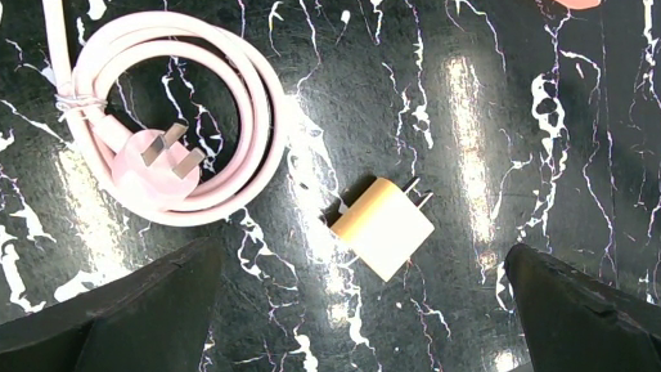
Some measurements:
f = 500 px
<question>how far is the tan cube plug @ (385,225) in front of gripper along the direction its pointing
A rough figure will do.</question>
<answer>82 millimetres</answer>
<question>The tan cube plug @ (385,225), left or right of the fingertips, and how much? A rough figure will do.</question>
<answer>8 millimetres right</answer>
